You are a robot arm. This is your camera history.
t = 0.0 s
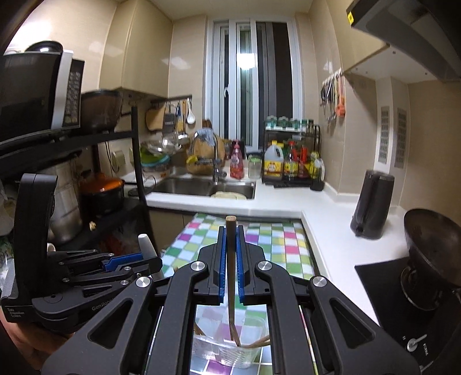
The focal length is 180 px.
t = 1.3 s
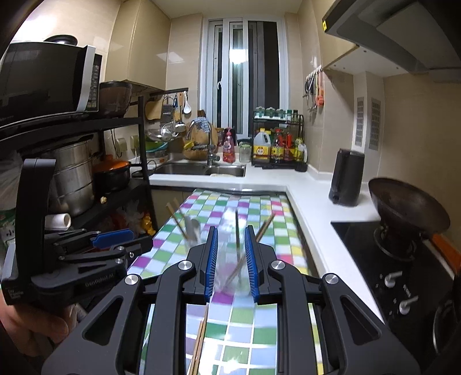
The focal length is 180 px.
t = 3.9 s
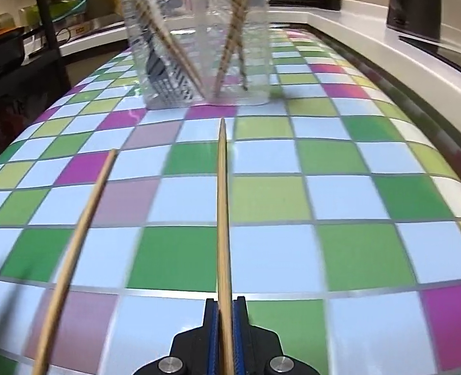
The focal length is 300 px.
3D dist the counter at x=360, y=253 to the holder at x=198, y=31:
24.8 cm
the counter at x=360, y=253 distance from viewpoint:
14.3 cm
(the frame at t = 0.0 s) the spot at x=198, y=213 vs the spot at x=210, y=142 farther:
the spot at x=210, y=142
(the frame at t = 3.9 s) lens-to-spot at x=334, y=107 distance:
28.5 cm
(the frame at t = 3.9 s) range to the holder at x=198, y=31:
26.7 cm
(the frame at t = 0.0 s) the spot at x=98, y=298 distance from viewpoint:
6.9 cm
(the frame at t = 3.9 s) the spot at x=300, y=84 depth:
34.6 cm
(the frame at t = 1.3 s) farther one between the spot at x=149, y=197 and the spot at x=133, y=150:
the spot at x=133, y=150
